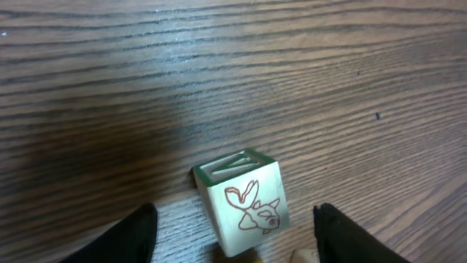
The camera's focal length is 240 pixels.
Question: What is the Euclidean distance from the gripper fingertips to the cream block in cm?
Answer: 0.9cm

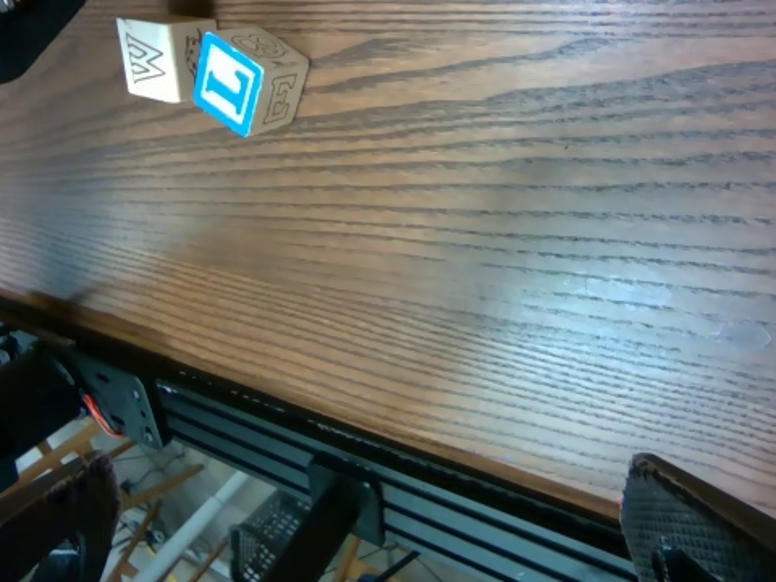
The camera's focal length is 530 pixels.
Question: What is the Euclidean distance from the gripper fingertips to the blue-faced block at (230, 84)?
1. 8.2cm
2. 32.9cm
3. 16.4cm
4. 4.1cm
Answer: 3

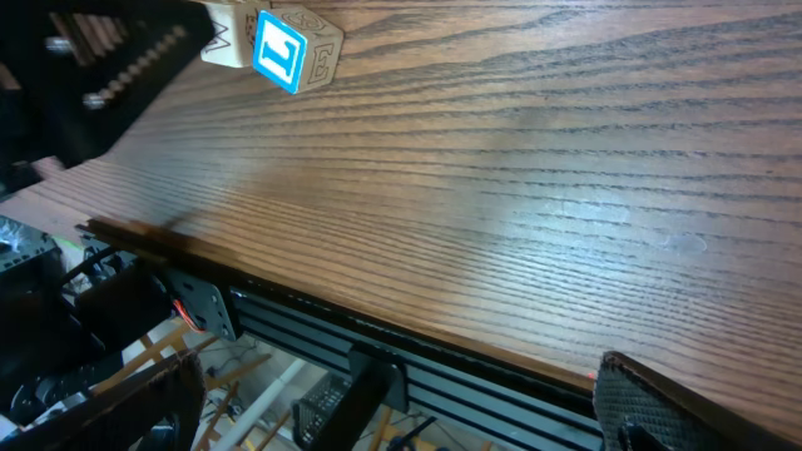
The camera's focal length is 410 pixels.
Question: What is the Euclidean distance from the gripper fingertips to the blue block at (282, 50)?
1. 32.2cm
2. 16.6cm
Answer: 2

